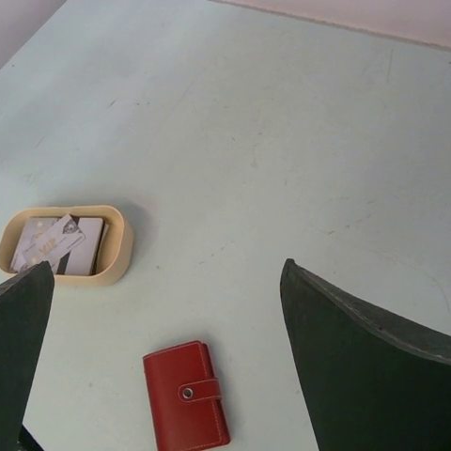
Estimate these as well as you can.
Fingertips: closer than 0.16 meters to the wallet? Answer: no
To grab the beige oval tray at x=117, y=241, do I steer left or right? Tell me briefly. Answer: Left, no doubt.
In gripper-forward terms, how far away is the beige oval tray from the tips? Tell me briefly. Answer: Still 0.244 meters.
